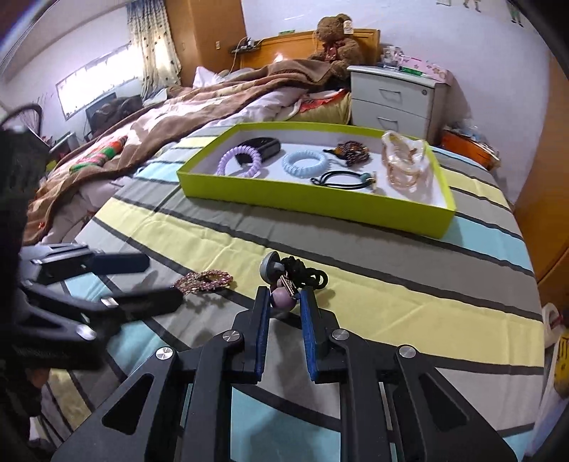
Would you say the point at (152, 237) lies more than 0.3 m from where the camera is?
no
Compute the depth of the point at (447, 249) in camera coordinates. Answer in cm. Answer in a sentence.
The range from the camera to the point at (447, 249) is 14.9 cm.
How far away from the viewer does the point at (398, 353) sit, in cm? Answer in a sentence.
The range from the camera to the point at (398, 353) is 6.4 cm.
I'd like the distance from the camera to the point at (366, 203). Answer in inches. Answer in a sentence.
The z-distance from the camera to the point at (366, 203) is 6.4 in.
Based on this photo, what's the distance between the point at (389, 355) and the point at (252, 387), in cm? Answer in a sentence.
In the real scene, the point at (389, 355) and the point at (252, 387) are separated by 8.1 cm, point to point.
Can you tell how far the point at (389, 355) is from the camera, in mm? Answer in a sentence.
In camera coordinates, the point at (389, 355) has a depth of 68 mm.
